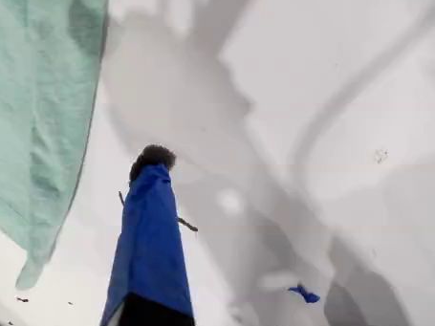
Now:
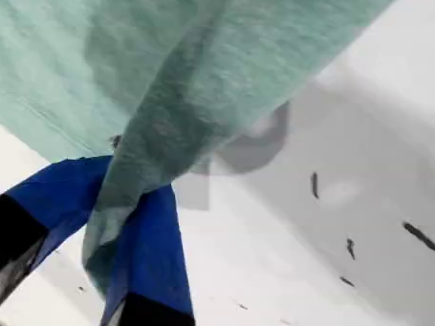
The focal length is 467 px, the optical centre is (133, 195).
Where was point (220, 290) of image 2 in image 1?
[98, 277]
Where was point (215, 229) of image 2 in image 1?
[83, 225]
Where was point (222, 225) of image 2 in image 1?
[86, 219]
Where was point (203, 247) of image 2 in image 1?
[79, 241]
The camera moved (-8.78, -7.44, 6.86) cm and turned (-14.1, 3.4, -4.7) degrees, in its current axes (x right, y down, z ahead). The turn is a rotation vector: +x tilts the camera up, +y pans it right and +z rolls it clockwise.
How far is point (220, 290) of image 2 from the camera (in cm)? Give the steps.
Same point in image 1: (98, 277)
Lens distortion: small
Without the rotation = (98, 277) rotated by (14.1, -3.4, 4.7) degrees = (69, 157)
Shift in x = 69 - 220 = -151 px
Pixels from centre = 69 - 133 = -64 px
Depth = (focal length * move right - pixels from centre * move ahead) / shift = (467 * (-8.78) - (-64) * 6.86) / (-151) = (-4100.26 - (-439.04)) / (-151) = -3661.22 / (-151) = 24.2 cm
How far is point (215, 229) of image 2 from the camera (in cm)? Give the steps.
Same point in image 1: (83, 225)
Lens distortion: small
Without the rotation = (83, 225) rotated by (14.1, -3.4, 4.7) degrees = (56, 103)
Shift in x = 56 - 215 = -159 px
Pixels from centre = 56 - 133 = -77 px
Depth = (focal length * move right - pixels from centre * move ahead) / shift = (467 * (-8.78) - (-77) * 6.86) / (-159) = (-4100.26 - (-528.22)) / (-159) = -3572.04 / (-159) = 22.5 cm
